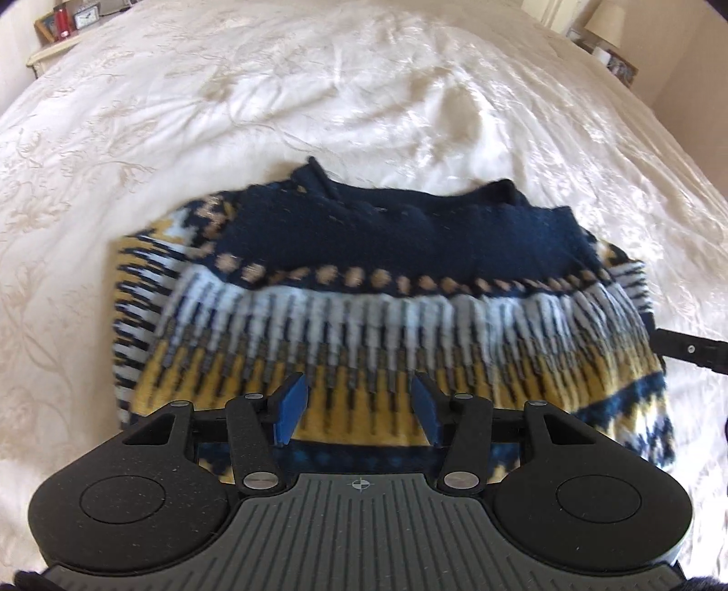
[request] I'd like the distance from the camera to the spot at pixel (x=499, y=72). Report lengths in centimeters. Round it.
[reply] 51 cm
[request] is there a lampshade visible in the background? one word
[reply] Yes
[request] Tell me whether the knitted sweater seen at (x=373, y=318) is closer to the camera than the bed seen at (x=409, y=91). True or false?
[reply] true
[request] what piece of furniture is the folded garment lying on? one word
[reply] Bed
[request] From this vantage point, how far off is the spot at pixel (x=199, y=231)? Report lengths in centimeters. Round it.
[reply] 21 cm
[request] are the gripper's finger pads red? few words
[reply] No, they're blue
